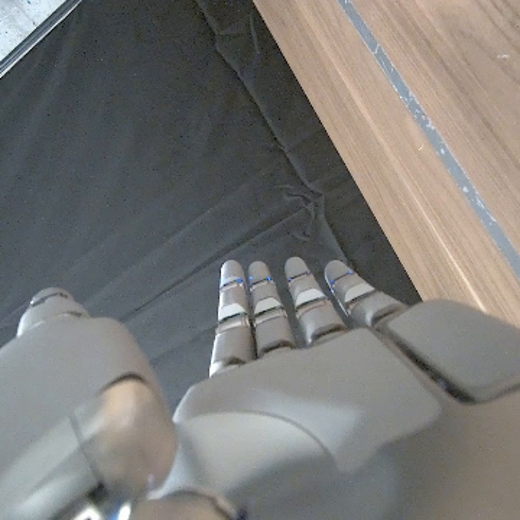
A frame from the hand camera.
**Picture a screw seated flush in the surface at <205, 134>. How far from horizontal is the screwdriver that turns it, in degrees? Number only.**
2

